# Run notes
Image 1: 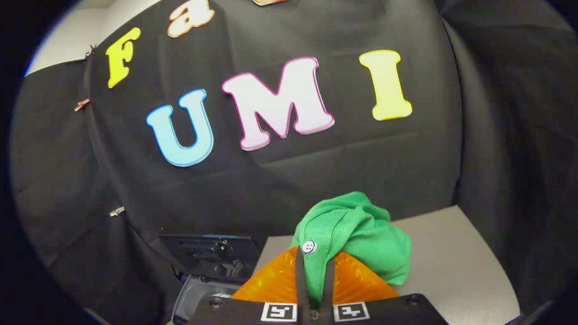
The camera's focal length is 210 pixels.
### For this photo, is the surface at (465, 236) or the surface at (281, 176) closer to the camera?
The surface at (465, 236)

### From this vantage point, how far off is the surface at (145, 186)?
0.888 m

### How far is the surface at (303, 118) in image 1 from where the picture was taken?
0.735 m

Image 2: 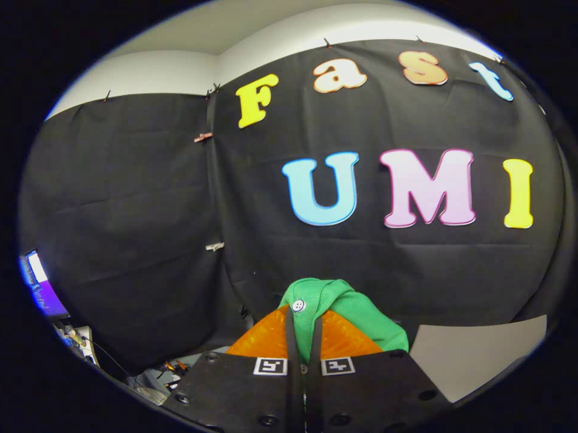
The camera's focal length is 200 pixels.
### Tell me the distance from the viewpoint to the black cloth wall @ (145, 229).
0.807 m

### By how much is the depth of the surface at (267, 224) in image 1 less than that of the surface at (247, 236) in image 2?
0.152 m

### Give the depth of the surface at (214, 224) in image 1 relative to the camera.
0.914 m

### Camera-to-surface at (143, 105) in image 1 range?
0.762 m

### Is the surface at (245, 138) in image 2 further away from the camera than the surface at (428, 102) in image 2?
Yep

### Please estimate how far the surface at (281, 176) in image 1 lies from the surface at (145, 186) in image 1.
0.721 m

